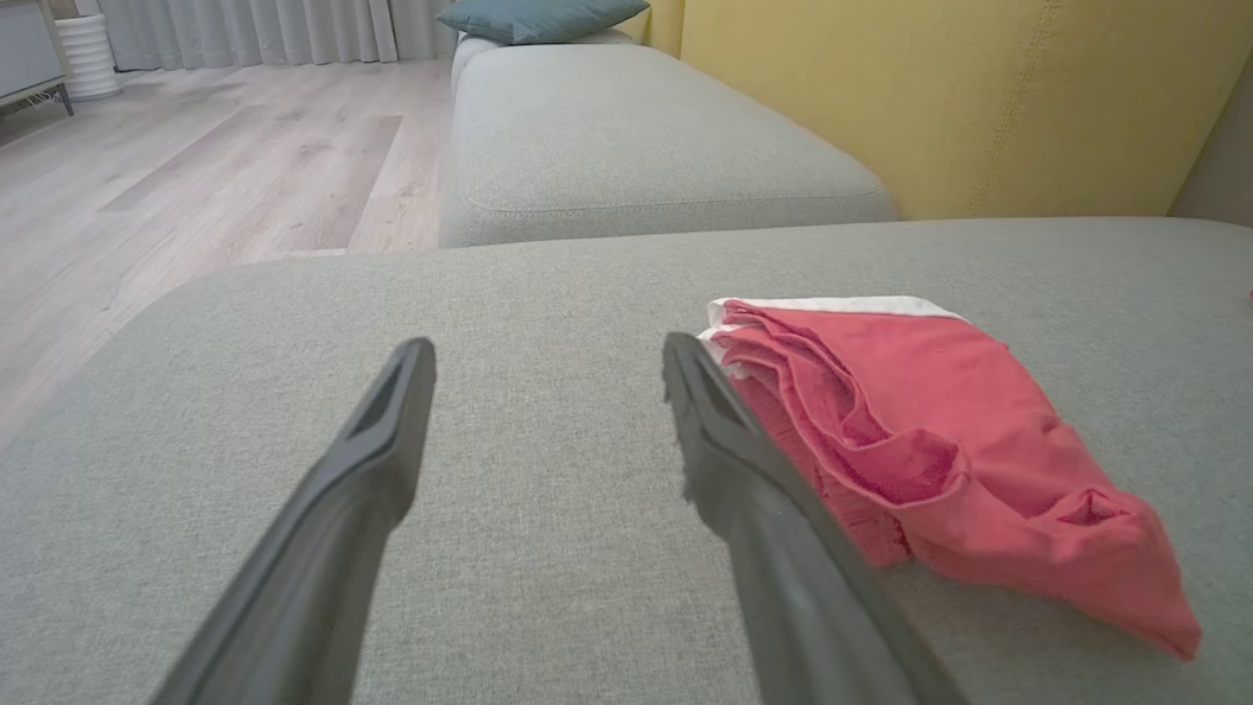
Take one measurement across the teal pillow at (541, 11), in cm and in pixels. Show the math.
Actual size ≈ 64.2 cm
Edges: (439, 15), (647, 7)
Size in the image = √((647 − 439)² + (15 − 7)²) = 208 px
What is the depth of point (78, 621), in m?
0.22
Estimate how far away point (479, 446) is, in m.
0.28
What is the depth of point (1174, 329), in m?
0.35
